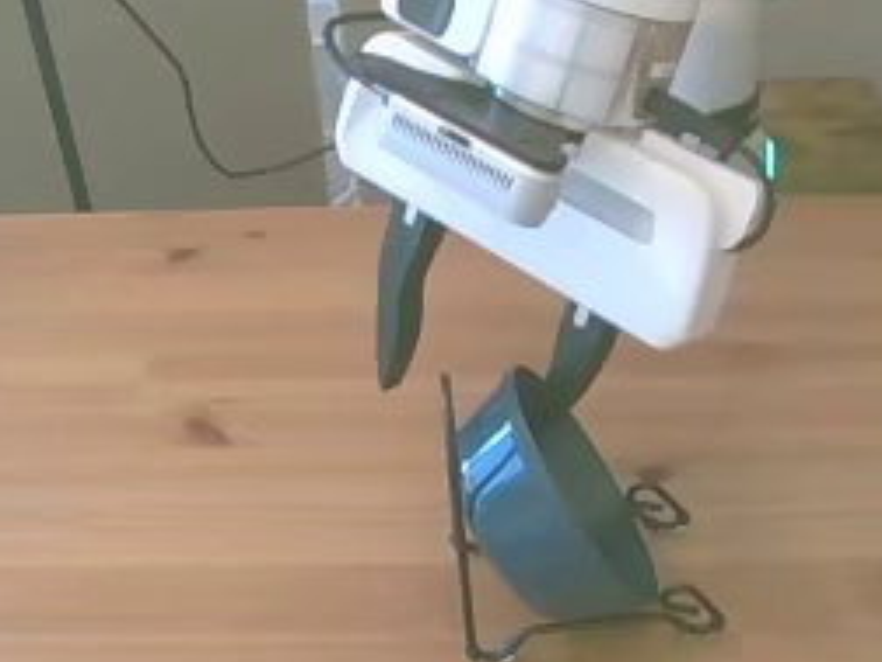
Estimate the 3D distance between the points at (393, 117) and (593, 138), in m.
0.106
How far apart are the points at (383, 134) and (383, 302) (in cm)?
8.3
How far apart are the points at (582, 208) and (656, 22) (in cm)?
8.3
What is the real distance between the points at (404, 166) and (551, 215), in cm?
8.1
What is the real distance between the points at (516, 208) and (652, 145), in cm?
6.9
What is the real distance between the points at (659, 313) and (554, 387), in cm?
7.1
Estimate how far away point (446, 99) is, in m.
0.612
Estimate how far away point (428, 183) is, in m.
0.623
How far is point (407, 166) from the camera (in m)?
0.628
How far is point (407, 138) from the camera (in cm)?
62.5
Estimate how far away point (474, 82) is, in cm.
59.5
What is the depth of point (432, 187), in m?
0.623
